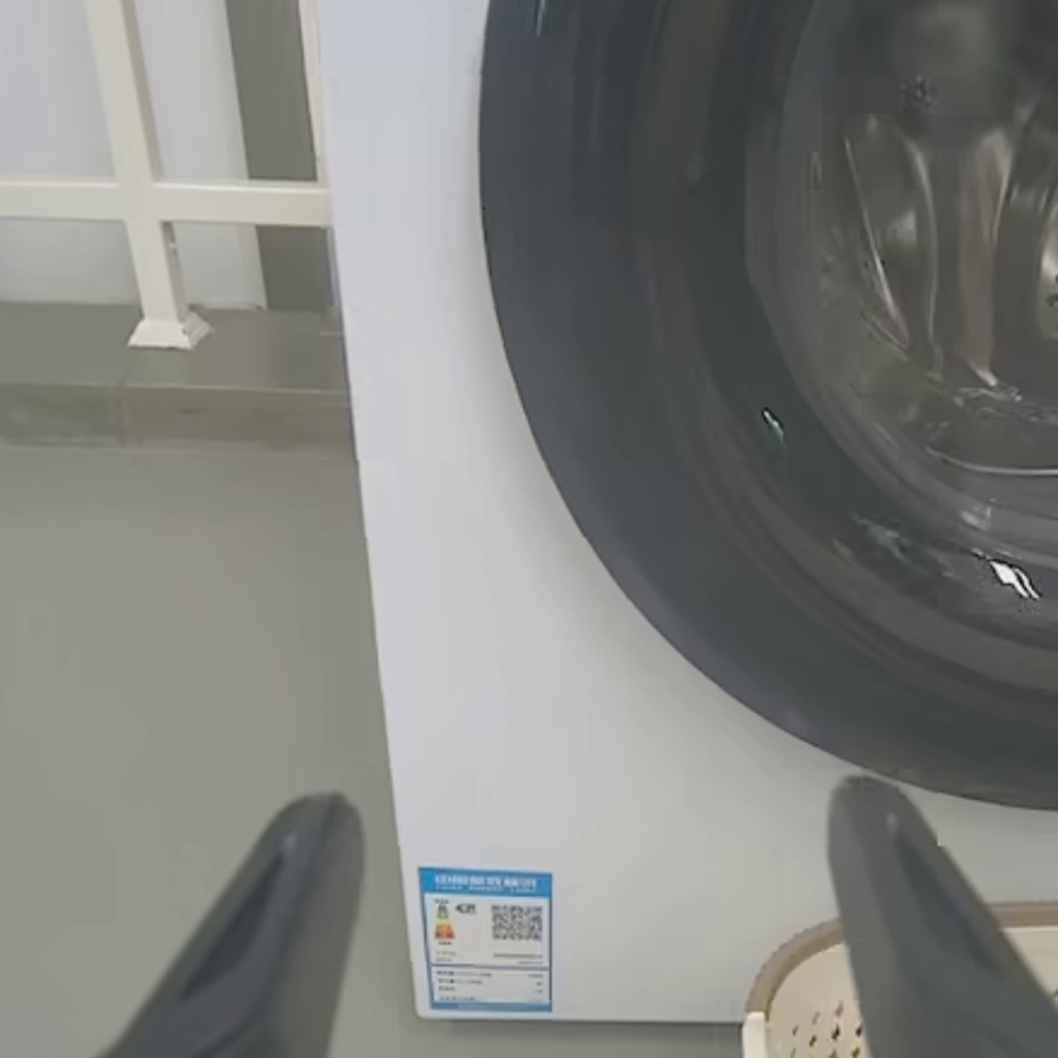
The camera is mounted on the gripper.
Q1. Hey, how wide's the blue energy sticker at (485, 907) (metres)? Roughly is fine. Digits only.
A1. 0.06

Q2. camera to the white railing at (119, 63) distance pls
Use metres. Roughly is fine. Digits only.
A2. 1.05

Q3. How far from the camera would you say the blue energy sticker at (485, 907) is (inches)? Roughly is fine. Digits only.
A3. 23

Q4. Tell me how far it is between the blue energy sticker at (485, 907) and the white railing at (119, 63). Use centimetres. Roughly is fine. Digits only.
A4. 87

